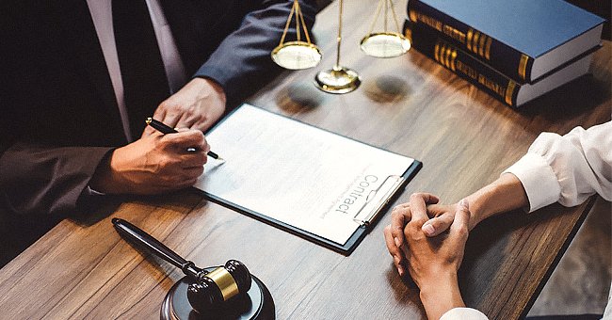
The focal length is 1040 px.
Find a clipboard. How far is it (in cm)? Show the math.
Position in the image: (297, 224)
Opposite edges: (209, 160), (388, 207)
Size in pixels = √((388 - 209)² + (207 - 160)²) = 185 px
Real size ≈ 26.1 cm
Distance = focal length · real size / size in pixels = 1040 · 26.1 / 185 = 146.7 cm
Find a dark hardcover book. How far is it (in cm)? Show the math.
Position in the image: (489, 72)
Opposite edges: (406, 35), (583, 74)
Size in pixels = √((583 - 406)² + (74 - 35)²) = 181 px
Real size ≈ 29.3 cm
Distance = focal length · real size / size in pixels = 1040 · 29.3 / 181 = 168.4 cm
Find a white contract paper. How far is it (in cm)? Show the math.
Position in the image: (297, 172)
Opposite edges: (208, 142), (387, 195)
Size in pixels = √((387 - 208)² + (195 - 142)²) = 187 px
Real size ≈ 27.3 cm
Distance = focal length · real size / size in pixels = 1040 · 27.3 / 187 = 151.8 cm
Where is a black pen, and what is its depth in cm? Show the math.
Position in the image: (172, 131)
Opposite edges: (147, 119), (224, 160)
Size in pixels = √((224 - 147)² + (160 - 119)²) = 87 px
Real size ≈ 12.8 cm
Distance = focal length · real size / size in pixels = 1040 · 12.8 / 87 = 153.0 cm
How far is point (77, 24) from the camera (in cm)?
163.8
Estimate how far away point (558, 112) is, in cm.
163.2
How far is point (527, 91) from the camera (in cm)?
162.8
